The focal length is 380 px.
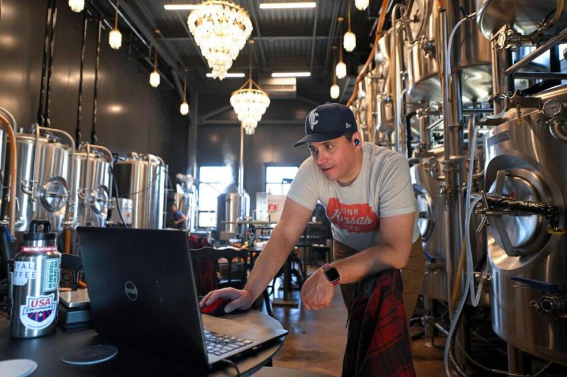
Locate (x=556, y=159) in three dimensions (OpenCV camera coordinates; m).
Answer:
(1.07, -0.11, 1.51)

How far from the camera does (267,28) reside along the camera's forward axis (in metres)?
9.07

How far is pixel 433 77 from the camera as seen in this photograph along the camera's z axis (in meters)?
3.01

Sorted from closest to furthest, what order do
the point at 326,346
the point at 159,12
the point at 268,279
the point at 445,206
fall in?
the point at 268,279
the point at 445,206
the point at 326,346
the point at 159,12

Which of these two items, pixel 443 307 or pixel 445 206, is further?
pixel 443 307

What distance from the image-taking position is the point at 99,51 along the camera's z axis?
27.7 feet

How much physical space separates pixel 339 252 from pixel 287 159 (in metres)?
11.3

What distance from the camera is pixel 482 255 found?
98.7 inches

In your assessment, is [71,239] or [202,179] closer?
[71,239]

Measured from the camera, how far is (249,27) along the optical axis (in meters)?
5.41

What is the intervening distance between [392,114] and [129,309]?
14.3 ft

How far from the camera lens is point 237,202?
1134cm

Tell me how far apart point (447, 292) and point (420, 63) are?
1779 mm

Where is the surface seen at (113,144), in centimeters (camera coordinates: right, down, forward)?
(-397, -103, 895)

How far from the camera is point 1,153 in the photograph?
12.2 feet

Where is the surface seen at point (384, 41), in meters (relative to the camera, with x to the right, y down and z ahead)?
(1.22, -1.77, 4.62)

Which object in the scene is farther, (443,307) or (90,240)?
(443,307)

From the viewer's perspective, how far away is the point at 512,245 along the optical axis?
5.80 ft

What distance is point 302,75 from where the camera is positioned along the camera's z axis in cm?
1098

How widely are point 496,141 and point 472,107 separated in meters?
1.93

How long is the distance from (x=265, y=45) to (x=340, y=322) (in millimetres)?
8220

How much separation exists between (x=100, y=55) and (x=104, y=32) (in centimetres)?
64

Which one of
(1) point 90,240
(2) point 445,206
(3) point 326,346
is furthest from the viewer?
(3) point 326,346
